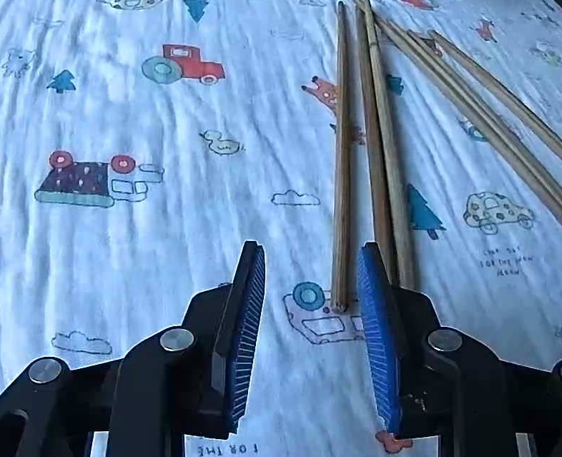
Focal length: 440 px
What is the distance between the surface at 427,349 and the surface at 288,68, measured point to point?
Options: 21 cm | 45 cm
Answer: 21 cm
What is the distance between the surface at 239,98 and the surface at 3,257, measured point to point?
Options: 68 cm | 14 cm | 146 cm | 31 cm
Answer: 14 cm
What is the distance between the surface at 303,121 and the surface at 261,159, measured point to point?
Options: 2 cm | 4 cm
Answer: 4 cm
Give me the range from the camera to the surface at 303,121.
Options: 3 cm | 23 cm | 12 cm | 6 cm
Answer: 23 cm
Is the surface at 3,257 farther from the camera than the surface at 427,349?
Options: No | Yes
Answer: Yes
